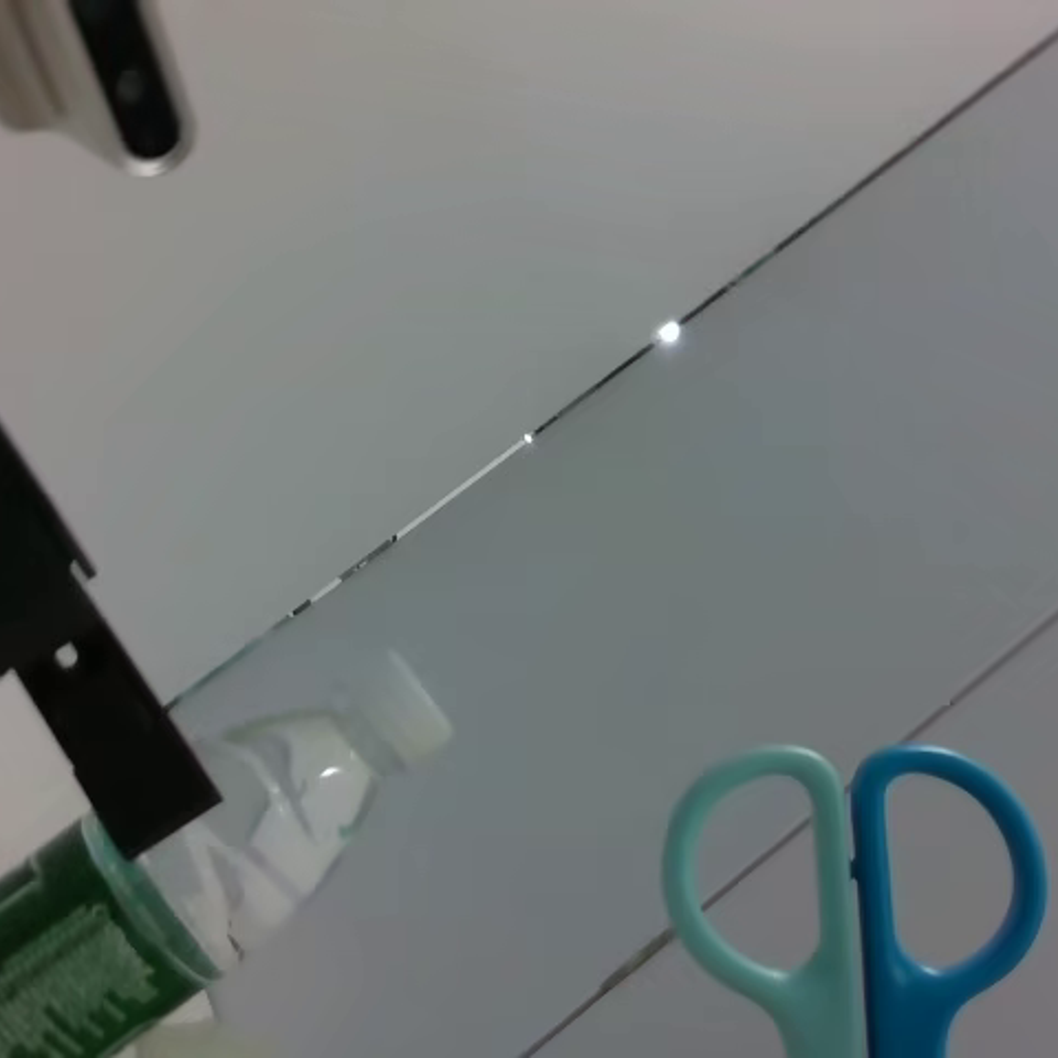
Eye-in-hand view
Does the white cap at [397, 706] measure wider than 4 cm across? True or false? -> False.
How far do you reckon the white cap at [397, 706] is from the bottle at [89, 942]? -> About 9.9 cm.
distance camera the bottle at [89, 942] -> About 34.8 cm.
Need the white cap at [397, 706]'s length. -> About 3.1 cm.
